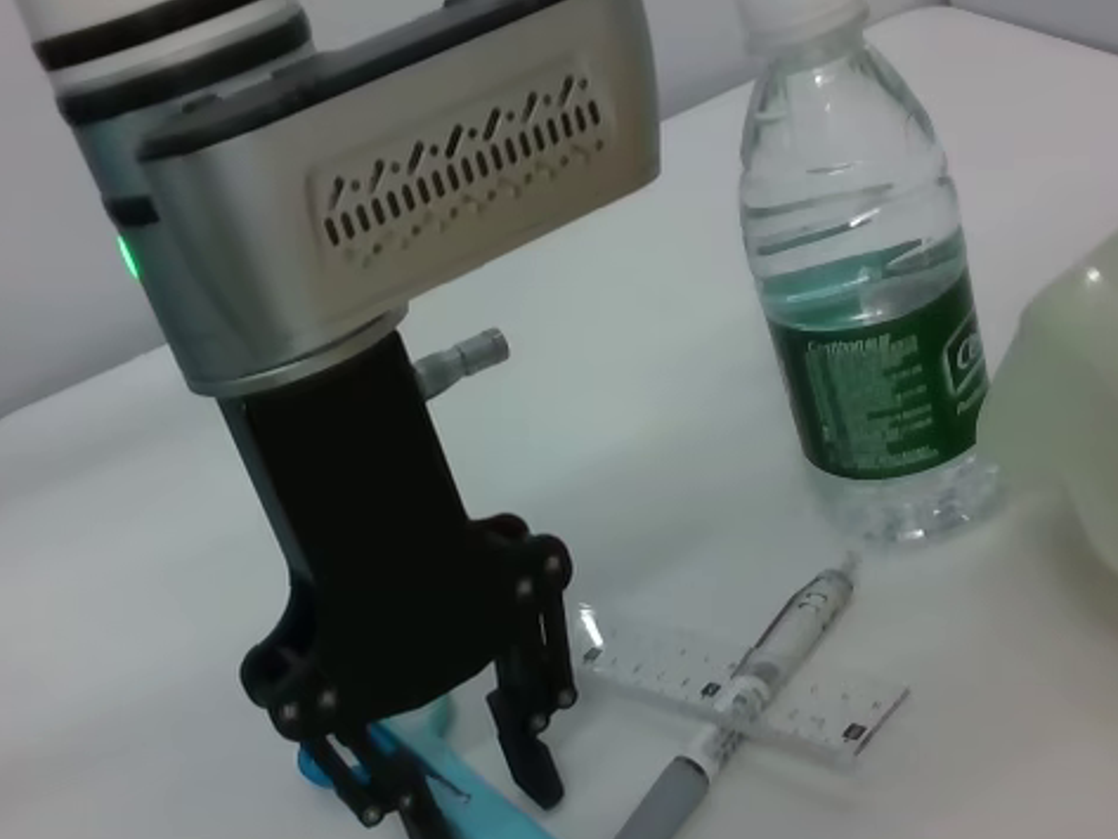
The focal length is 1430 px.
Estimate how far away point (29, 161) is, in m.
0.771
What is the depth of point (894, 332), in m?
0.404
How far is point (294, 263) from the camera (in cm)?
28.4
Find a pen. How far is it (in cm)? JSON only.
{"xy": [811, 608], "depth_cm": 42.6}
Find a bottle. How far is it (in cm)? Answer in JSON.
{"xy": [849, 194], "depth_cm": 39.2}
